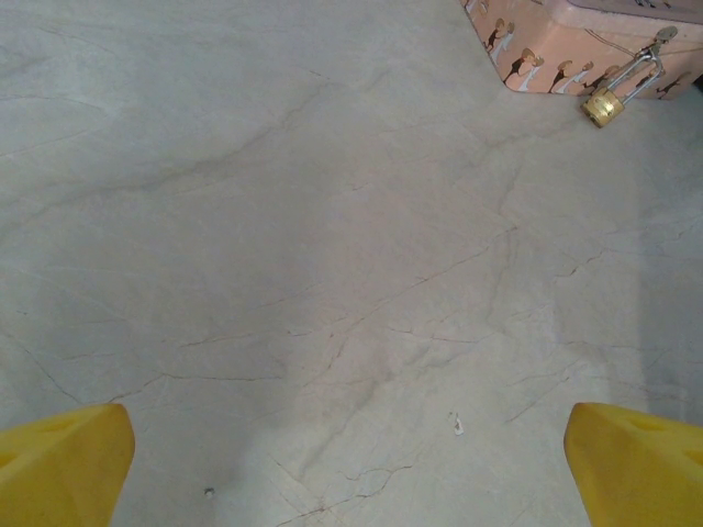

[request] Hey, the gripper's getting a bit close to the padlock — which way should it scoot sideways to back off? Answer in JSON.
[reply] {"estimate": "left"}
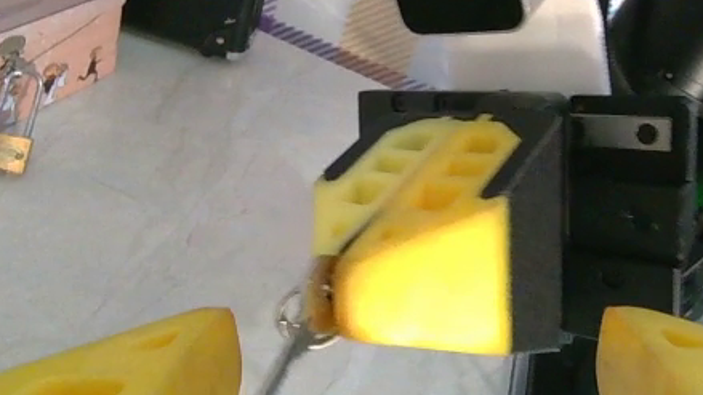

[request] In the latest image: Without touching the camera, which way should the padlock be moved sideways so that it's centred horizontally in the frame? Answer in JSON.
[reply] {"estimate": "right"}
